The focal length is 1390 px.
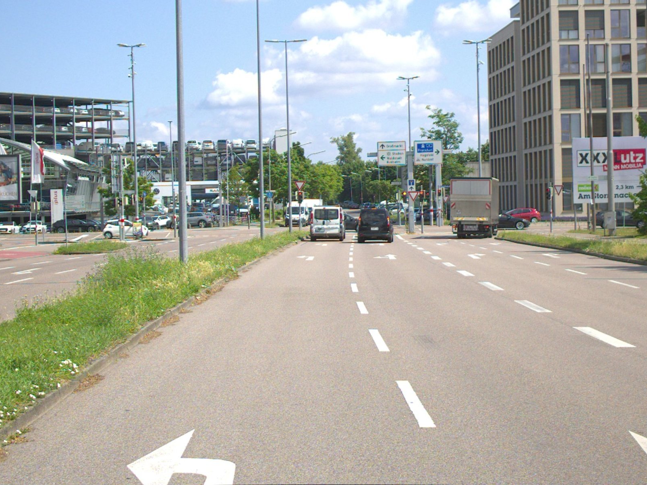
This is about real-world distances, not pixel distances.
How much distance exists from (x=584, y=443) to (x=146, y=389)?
4523mm

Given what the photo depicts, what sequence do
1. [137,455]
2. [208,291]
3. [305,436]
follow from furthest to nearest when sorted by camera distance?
[208,291] > [305,436] > [137,455]

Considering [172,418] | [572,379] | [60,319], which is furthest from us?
[60,319]

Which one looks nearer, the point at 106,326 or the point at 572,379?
the point at 572,379

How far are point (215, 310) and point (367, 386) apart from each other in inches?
418

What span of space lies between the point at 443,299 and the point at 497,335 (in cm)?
738

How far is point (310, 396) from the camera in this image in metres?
12.1

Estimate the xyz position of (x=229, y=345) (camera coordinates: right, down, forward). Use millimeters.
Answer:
(-1156, 1261, 17108)

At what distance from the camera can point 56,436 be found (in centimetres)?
984

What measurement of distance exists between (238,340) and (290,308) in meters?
5.89

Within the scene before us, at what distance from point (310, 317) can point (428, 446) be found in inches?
475

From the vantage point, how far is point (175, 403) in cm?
1162

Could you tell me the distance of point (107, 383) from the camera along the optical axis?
12885 millimetres

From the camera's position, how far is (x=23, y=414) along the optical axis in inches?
384

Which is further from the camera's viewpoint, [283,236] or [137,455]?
[283,236]

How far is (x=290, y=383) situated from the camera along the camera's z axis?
514 inches

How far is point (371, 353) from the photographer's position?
16.0 meters

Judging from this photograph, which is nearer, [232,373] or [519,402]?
[519,402]

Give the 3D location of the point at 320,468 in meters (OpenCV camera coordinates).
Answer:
(-0.02, 1.39, 8.58)

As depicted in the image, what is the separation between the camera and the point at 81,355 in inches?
515

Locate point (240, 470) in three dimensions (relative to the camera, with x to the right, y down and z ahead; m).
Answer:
(-0.51, 1.41, 8.60)

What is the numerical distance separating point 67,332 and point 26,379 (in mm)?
5389

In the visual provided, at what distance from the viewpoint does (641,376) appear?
14.0 meters
